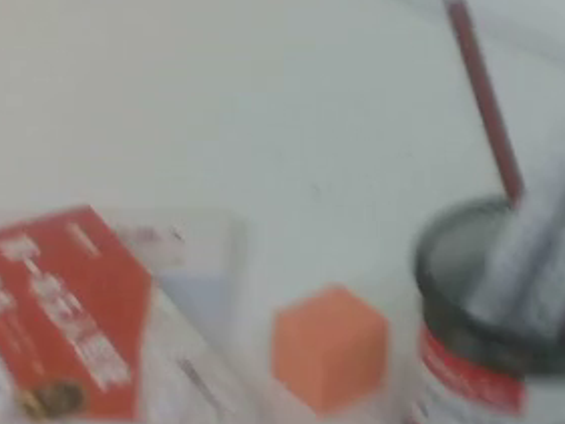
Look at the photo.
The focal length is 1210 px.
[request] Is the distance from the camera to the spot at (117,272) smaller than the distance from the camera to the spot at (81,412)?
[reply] No.
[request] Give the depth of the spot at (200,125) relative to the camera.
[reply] 74.6 cm, roughly.
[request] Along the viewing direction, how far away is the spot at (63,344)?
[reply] Around 54.9 cm.
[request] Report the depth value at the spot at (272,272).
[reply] 61.5 cm from the camera.
